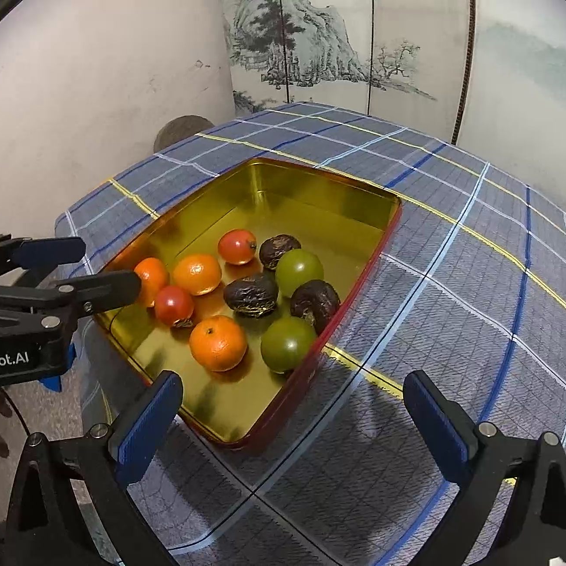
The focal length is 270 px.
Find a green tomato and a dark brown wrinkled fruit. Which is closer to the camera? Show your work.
Green tomato: pixel (298, 266), depth ≈ 18.9 cm
Dark brown wrinkled fruit: pixel (273, 248), depth ≈ 21.6 cm
Depths: 18.9 < 21.6
Answer: green tomato
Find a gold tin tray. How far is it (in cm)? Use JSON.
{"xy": [341, 219], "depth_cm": 26.8}
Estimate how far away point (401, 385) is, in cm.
16.1
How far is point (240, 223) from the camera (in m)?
0.274
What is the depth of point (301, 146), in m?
0.403
